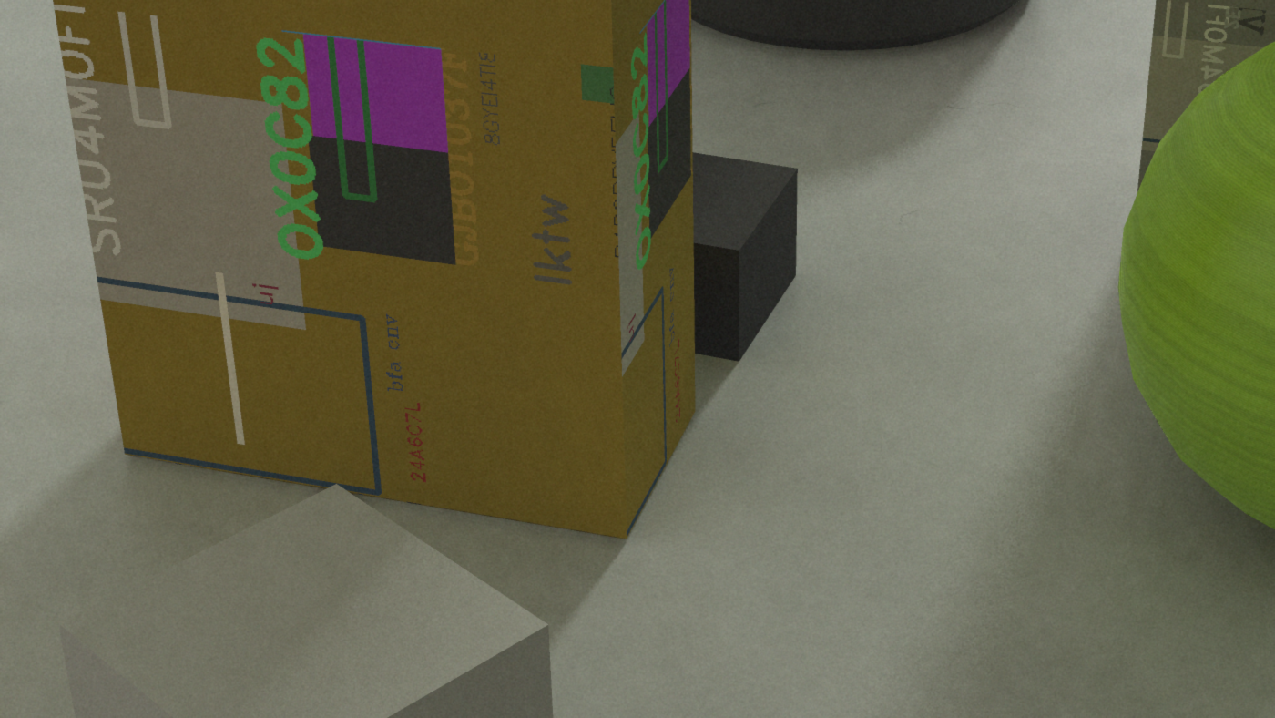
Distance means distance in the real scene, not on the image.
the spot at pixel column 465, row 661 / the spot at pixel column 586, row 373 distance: 8.5 cm.
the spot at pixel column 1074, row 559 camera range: 37.3 cm.
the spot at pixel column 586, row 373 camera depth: 36.5 cm.
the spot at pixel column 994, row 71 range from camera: 52.3 cm.
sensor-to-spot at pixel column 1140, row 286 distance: 35.7 cm.
